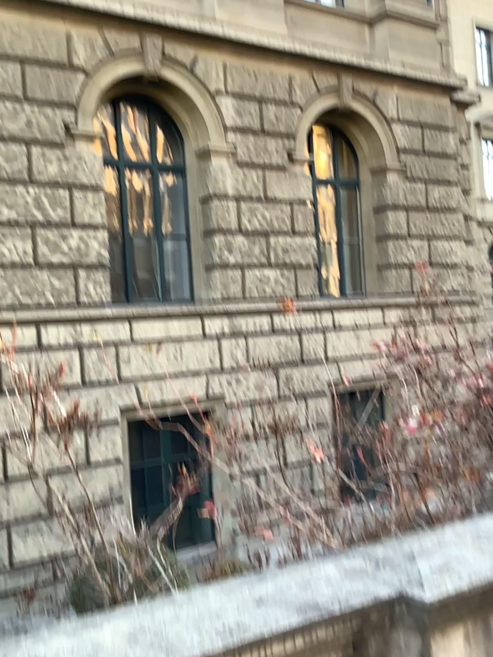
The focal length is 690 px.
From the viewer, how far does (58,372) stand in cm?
192

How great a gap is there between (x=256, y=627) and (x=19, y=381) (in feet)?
2.84

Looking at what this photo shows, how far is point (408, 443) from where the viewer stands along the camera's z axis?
2.86 meters

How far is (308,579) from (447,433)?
139 cm

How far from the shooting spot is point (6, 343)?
7.61 ft

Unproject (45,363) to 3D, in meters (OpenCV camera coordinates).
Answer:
(-0.73, 0.12, 2.46)

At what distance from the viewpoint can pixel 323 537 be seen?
220 centimetres

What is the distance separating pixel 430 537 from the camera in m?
2.15

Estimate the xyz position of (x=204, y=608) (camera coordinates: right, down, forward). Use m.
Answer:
(-0.10, 0.65, 1.59)

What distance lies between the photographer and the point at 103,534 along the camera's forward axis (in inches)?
89.7

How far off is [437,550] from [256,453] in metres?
0.66

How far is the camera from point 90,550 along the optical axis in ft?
7.43

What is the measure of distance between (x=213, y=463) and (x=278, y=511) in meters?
0.29

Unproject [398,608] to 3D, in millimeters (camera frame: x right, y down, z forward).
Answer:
(393, 728, 1795)

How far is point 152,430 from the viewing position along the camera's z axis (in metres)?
2.20

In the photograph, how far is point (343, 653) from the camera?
5.71 ft
